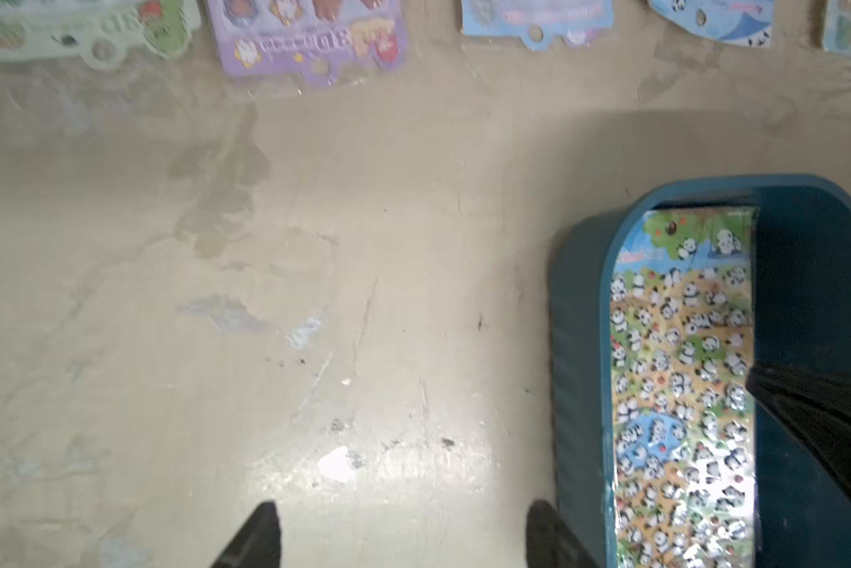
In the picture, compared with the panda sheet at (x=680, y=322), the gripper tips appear lower.
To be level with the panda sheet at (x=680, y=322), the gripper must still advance 167 millimetres.
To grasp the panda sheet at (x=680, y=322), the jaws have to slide right.
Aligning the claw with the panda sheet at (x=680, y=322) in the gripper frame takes 167 millimetres right and 65 millimetres down.
